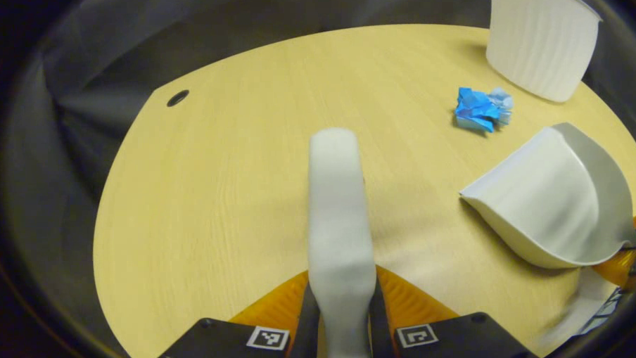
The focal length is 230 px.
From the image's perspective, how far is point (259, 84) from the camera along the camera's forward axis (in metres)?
0.323

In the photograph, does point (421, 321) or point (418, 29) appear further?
point (418, 29)

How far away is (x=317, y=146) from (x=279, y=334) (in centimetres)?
12.3

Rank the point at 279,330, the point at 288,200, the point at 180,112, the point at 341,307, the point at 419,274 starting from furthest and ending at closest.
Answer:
the point at 180,112 > the point at 288,200 > the point at 419,274 > the point at 341,307 > the point at 279,330

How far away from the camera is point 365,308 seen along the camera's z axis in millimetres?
94

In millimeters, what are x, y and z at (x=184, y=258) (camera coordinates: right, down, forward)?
(-130, 88, 178)

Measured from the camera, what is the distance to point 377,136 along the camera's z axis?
0.221m

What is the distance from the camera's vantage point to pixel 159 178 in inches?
9.64

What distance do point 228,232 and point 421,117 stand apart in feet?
0.793

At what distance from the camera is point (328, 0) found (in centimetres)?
35.9

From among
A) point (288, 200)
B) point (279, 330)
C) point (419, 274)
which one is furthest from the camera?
point (288, 200)

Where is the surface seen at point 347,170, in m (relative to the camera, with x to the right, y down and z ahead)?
(0.018, -0.006, 0.134)

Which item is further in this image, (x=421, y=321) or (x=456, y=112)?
(x=456, y=112)

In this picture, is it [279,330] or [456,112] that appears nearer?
[279,330]

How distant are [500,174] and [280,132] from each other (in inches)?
9.36

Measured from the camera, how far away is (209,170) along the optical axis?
23.4 cm

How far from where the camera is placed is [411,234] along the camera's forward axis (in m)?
0.160

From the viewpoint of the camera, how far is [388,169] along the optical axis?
19.7 centimetres

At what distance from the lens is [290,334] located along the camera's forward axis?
0.231ft

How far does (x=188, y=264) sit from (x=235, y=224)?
0.228ft

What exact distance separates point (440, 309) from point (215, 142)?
0.285 meters

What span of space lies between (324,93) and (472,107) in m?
0.187

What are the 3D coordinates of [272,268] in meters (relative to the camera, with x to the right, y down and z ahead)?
(-0.037, 0.080, 0.163)
